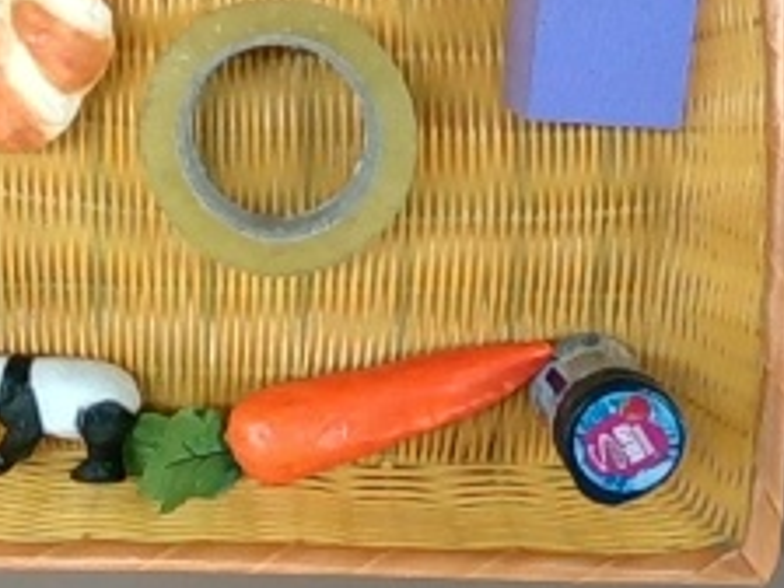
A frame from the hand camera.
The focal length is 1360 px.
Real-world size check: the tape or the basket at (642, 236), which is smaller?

tape

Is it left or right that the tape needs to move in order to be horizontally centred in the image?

right

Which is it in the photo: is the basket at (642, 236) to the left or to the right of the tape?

right

